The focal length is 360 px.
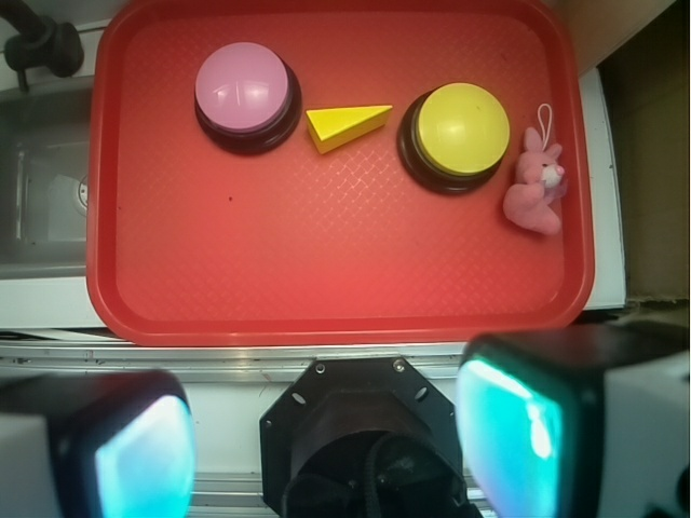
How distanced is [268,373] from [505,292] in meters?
0.206

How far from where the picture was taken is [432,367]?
284 mm

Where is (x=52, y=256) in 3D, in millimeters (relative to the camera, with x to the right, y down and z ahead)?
(-230, -7, 282)

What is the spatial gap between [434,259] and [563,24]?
246mm

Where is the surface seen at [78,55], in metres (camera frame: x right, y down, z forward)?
(-0.220, -0.184, 0.289)

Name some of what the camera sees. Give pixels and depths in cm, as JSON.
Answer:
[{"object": "pink button", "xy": [245, 95], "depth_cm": 26.0}, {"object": "yellow wedge", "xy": [346, 125], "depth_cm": 26.6}, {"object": "yellow button", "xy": [463, 133], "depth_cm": 26.1}, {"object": "grey sink", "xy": [42, 183], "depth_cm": 28.5}, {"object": "pink plush rabbit", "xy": [534, 183], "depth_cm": 27.3}, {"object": "red tray", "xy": [324, 329], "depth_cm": 28.0}]

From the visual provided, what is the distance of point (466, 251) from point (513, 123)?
0.398 feet

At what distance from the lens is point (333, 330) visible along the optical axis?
0.279 metres

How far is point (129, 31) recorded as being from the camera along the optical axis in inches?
11.46

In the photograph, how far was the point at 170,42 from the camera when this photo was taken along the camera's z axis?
0.294 m

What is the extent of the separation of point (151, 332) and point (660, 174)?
17.11 inches

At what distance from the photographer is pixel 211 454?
0.277m

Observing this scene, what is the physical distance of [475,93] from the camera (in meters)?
0.263

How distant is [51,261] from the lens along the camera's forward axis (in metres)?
0.282

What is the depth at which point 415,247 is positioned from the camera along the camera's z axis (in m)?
0.292
